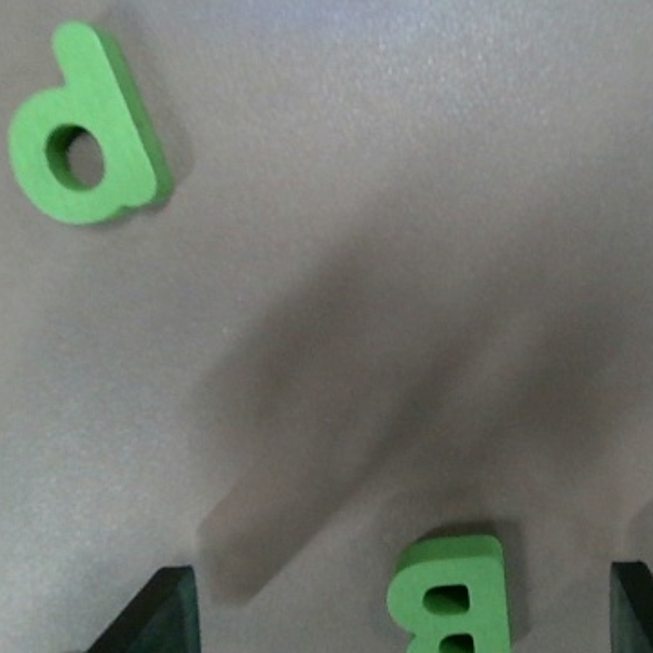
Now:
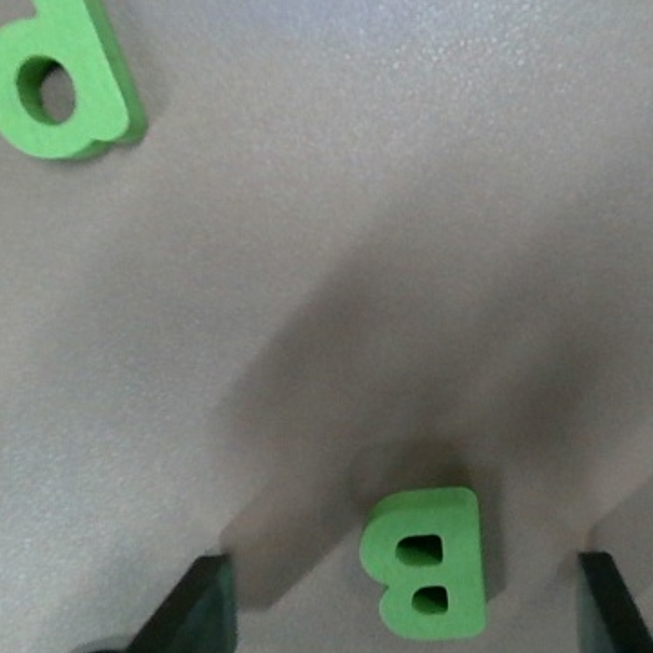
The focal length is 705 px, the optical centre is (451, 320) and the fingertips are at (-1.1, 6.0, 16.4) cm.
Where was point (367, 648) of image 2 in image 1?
out of view
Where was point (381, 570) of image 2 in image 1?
[408, 618]
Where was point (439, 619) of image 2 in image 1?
out of view
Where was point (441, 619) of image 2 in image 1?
out of view
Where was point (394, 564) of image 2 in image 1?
[421, 613]
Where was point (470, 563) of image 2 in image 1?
[497, 611]
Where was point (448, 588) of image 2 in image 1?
[475, 635]
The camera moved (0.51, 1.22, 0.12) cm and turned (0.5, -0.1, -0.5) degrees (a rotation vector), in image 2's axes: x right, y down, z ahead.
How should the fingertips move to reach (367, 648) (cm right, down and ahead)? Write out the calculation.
Match in image 1: out of view, so can't triangulate
Depth by eye ≈ 15.7 cm
Right of the camera = (x - centre x) × depth / focal length = (367 - 451) × 15.7 / 705 = -1.9 cm
Down from the camera = (y - centre y) × depth / focal length = (648 - 320) × 15.7 / 705 = 7.3 cm
Offset = (right, down, depth) - fingertips = (-1.9, 7.3, 15.7) - (-1.1, 6.0, 16.4) = (-0.8, 1.3, -0.7) cm
If I closed now, would that point be between the fingertips? maybe
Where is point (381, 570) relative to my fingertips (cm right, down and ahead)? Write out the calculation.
Match in image 1: (408, 618)
Lens distortion: small
Without the rotation = (408, 618) rotated by (-0.5, 0.1, 0.5) degrees = (406, 625)
Shift in y = 625 - 570 = 55 px
Pixels from centre = 625 - 320 = 305 px
Depth = (focal length × move down - pixels from centre × move ahead) / shift = (705 × 1.22 - 305 × 0.12) / 55 = (860.1 - 36.6) / 55 = 823.5 / 55 = 15.0 cm
Right of the camera = (x - centre x) × depth / focal length = (381 - 451) × 15.0 / 705 = -1.5 cm
Down from the camera = (y - centre y) × depth / focal length = (570 - 320) × 15.0 / 705 = 5.3 cm
Offset = (right, down, depth) - fingertips = (-1.5, 5.3, 15.0) - (-1.1, 6.0, 16.4) = (-0.4, -0.7, -1.4) cm
If I closed now, would that point be between the fingertips? yes
